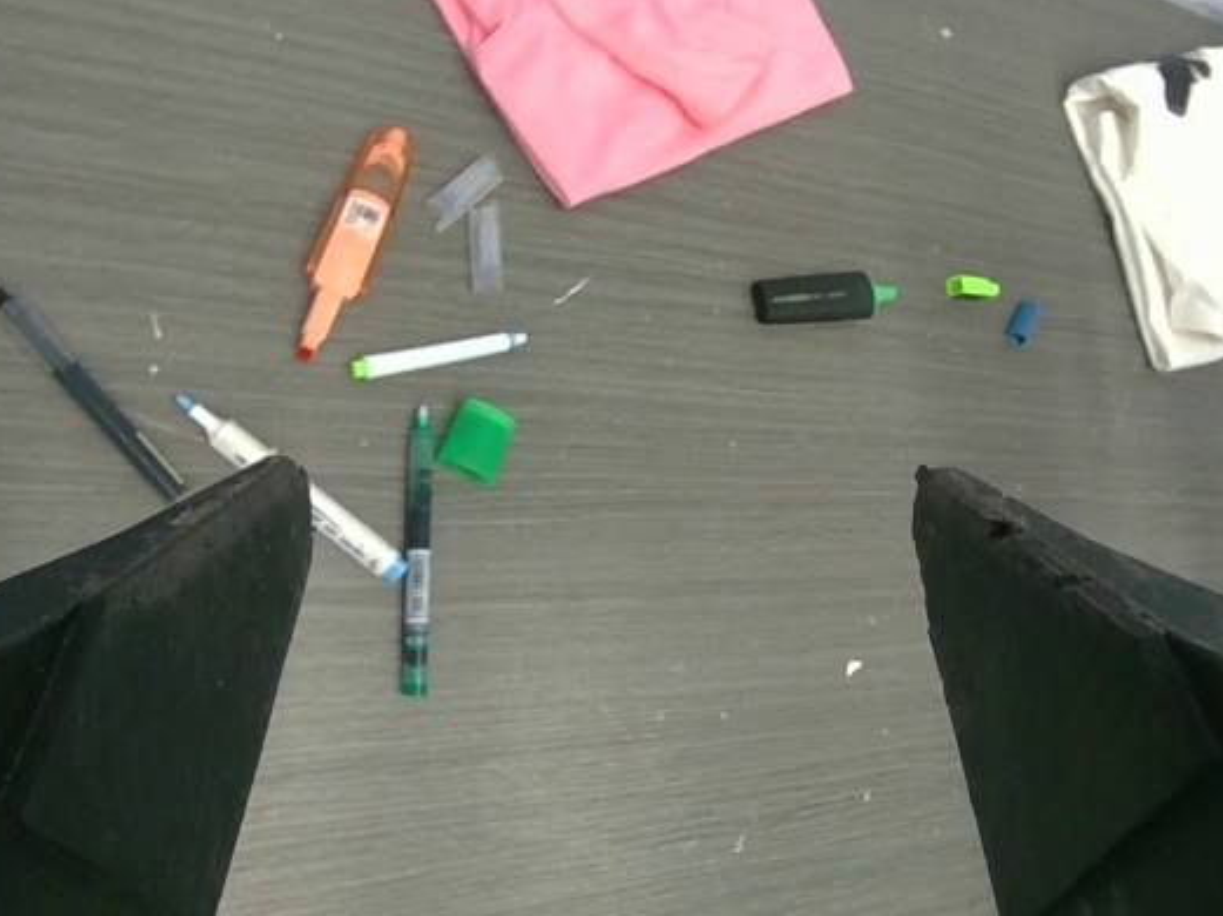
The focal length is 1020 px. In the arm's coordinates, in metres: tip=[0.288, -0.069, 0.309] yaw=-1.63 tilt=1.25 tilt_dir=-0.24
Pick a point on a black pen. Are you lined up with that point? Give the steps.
Black pen: pixel (15, 311)
Spot straight below the gripper: (261, 618)
Error right in the image ≈ -0.102 m
Error up in the image ≈ 0.105 m
Image right, in the arm's axes = (cos(yaw), sin(yaw)) = (cos(-1.63), sin(-1.63)) = (-0.059, -0.998)
Image up, in the arm's axes = (-sin(yaw), cos(yaw)) = (0.998, -0.059)
Move = error right · image right + error up · image up = -0.102 · (-0.059, -0.998) + 0.105 · (0.998, -0.059) = (0.111, 0.096) m
Target = tip + move = (0.288, -0.069) + (0.111, 0.096) = (0.399, 0.027) m
Length of the move = √(0.111² + 0.096²) = 0.147 m
Lined up (within 0.02 m)? 0.147 ≥ 0.02, so no
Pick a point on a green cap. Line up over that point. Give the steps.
Green cap: pixel (484, 428)
Spot straight below the gripper: (261, 618)
Error right in the image ≈ 0.081 m
Error up in the image ≈ 0.083 m
Image right, in the arm's axes = (cos(yaw), sin(yaw)) = (cos(-1.63), sin(-1.63)) = (-0.059, -0.998)
Image up, in the arm's axes = (-sin(yaw), cos(yaw)) = (0.998, -0.059)
Move = error right · image right + error up · image up = 0.081 · (-0.059, -0.998) + 0.083 · (0.998, -0.059) = (0.078, -0.086) m
Target = tip + move = (0.288, -0.069) + (0.078, -0.086) = (0.366, -0.155) m
Length of the move = √(0.078² + (-0.086)²) = 0.116 m
Lined up before moving (within 0.02 m)? 0.116 ≥ 0.02, so no
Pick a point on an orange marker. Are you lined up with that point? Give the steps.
Orange marker: pixel (374, 186)
Spot straight below the gripper: (261, 618)
Error right in the image ≈ 0.023 m
Error up in the image ≈ 0.184 m
Image right, in the arm's axes = (cos(yaw), sin(yaw)) = (cos(-1.63), sin(-1.63)) = (-0.059, -0.998)
Image up, in the arm's axes = (-sin(yaw), cos(yaw)) = (0.998, -0.059)
Move = error right · image right + error up · image up = 0.023 · (-0.059, -0.998) + 0.184 · (0.998, -0.059) = (0.182, -0.034) m
Target = tip + move = (0.288, -0.069) + (0.182, -0.034) = (0.470, -0.103) m
Length of the move = √(0.182² + (-0.034)²) = 0.185 m
Lined up (within 0.02 m)? 0.185 ≥ 0.02, so no
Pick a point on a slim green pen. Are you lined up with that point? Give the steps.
Slim green pen: pixel (416, 635)
Spot straight below the gripper: (261, 618)
Error right in the image ≈ 0.060 m
Error up in the image ≈ -0.004 m
Image right, in the arm's axes = (cos(yaw), sin(yaw)) = (cos(-1.63), sin(-1.63)) = (-0.059, -0.998)
Image up, in the arm's axes = (-sin(yaw), cos(yaw)) = (0.998, -0.059)
Move = error right · image right + error up · image up = 0.060 · (-0.059, -0.998) + (-0.004) · (0.998, -0.059) = (-0.008, -0.060) m
Target = tip + move = (0.288, -0.069) + (-0.008, -0.060) = (0.280, -0.129) m
Length of the move = √((-0.008)² + (-0.060)²) = 0.061 m
Lined up (within 0.02 m)? 0.061 ≥ 0.02, so no
